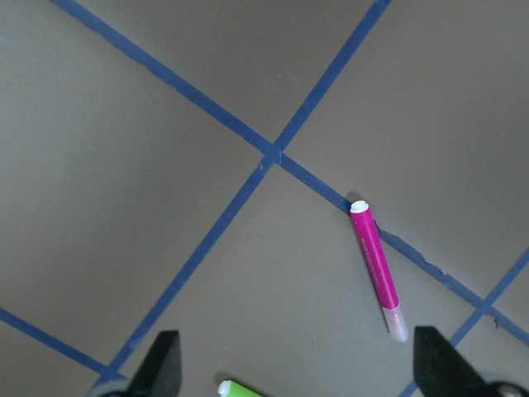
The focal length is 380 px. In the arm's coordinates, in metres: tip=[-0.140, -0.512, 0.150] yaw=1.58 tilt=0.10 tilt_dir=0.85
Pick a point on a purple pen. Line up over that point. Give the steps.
Purple pen: pixel (360, 212)
Going straight down, the gripper lands at: (266, 235)
Gap right in the picture ≈ 0.073 m
Gap up in the picture ≈ 0.019 m
Picture right, in the arm's axes = (cos(yaw), sin(yaw)) = (cos(1.58), sin(1.58)) = (-0.009, 1.000)
Picture up, in the arm's axes = (-sin(yaw), cos(yaw)) = (-1.000, -0.009)
Move = gap right × picture right + gap up × picture up = 0.073 × (-0.009, 1.000) + 0.019 × (-1.000, -0.009) = (-0.020, 0.073) m
New position = tip + move = (-0.140, -0.512) + (-0.020, 0.073) = (-0.160, -0.439) m
Length of the move = √((-0.020)² + 0.073²) = 0.076 m
Lined up before moving (within 0.02 m)? 0.076 ≥ 0.02, so no
